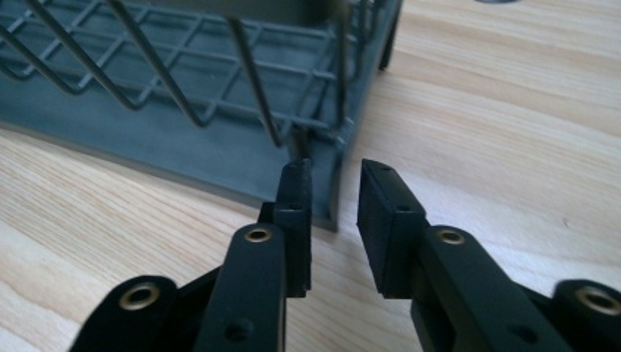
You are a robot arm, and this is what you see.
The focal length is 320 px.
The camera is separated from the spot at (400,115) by fifteen centimetres.
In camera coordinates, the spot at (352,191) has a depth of thirteen centimetres.
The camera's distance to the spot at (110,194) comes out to fifteen centimetres.
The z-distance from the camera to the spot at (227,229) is thirteen centimetres.
